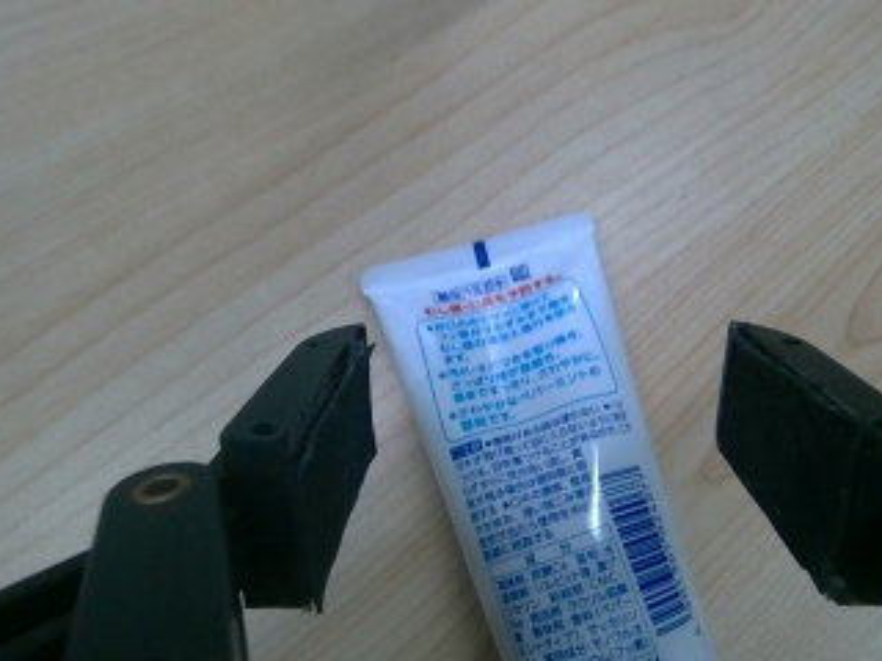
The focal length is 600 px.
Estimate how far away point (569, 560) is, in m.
0.121
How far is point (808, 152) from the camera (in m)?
0.173
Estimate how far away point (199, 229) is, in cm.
16.0
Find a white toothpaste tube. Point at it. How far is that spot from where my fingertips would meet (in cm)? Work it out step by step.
Where the fingertips would meet: pixel (536, 370), depth ≈ 11.4 cm
White toothpaste tube: pixel (494, 309), depth ≈ 15.1 cm
Forward = object depth - fingertip depth = 15.1 - 11.4 = 3.7 cm
Right of the fingertips ≈ -0.7 cm
Down from the fingertips ≈ -1.3 cm
Total distance = sqrt(forward^2 + right^2 + down^2) = sqrt(3.7^2 + (-0.7)^2 + (-1.3)^2) = 4.0 cm
